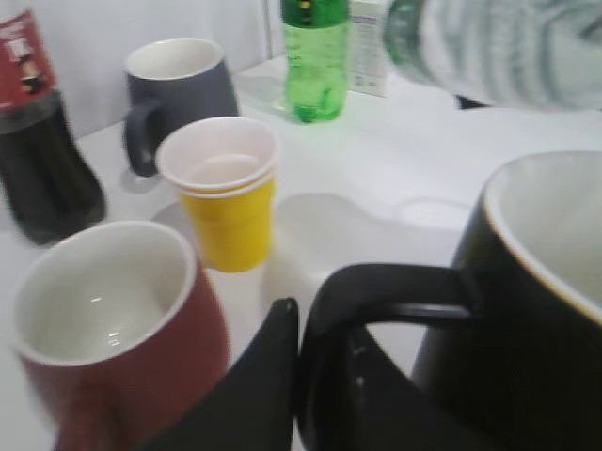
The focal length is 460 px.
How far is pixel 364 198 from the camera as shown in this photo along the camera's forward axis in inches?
14.31

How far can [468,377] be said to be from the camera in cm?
8.7

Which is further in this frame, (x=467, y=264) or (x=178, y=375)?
(x=178, y=375)

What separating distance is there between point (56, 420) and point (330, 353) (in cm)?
16.3

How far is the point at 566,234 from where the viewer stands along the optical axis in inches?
4.68

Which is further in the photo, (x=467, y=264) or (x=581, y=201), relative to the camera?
(x=581, y=201)

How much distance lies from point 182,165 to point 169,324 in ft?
0.389

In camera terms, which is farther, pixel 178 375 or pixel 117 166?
pixel 117 166

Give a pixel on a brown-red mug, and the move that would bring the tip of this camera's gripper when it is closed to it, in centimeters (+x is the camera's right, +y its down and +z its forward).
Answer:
(104, 329), offset (-11.0, 3.0, 13.5)

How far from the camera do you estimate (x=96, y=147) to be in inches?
17.48

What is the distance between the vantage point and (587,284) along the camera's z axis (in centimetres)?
12.4

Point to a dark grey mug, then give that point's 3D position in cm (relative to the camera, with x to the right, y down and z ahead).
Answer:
(180, 85), at (-9.4, -9.7, 36.2)

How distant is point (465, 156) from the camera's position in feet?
1.307

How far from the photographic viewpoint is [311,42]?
0.404m

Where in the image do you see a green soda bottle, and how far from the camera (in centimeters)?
(315, 52), 41.0 centimeters

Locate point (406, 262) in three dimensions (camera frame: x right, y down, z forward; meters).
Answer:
(0.071, 0.035, 0.311)

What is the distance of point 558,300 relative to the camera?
0.220 feet

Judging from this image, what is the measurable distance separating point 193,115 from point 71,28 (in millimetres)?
146

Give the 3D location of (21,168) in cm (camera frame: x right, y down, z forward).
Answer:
(-17.8, -2.6, 29.7)

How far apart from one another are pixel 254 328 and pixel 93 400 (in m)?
0.110

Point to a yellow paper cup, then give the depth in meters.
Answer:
(227,201), 0.261 meters
